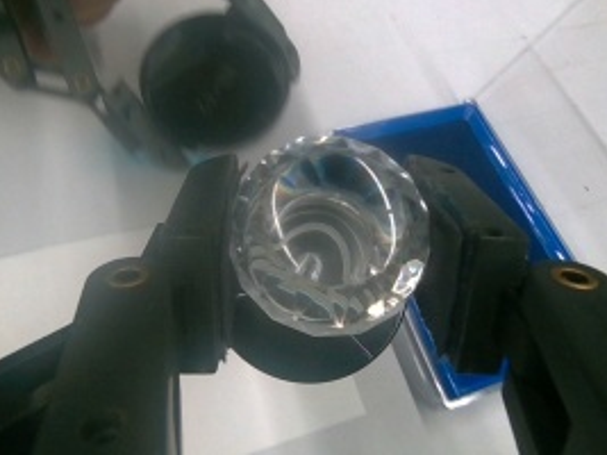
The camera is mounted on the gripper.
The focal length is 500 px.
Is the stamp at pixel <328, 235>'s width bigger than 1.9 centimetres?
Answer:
yes
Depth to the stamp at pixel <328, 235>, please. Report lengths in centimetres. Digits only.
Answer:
8.9
